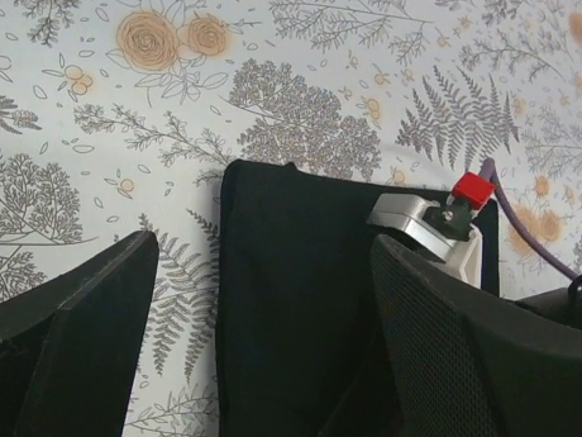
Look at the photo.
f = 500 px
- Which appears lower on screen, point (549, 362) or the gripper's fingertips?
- In the image, point (549, 362) appears lower than the gripper's fingertips.
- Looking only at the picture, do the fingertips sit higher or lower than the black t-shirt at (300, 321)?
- In the picture, the fingertips appear higher than the black t-shirt at (300, 321).
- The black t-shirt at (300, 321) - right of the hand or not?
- yes
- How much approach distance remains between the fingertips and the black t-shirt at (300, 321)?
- About 4.8 cm along the axis.
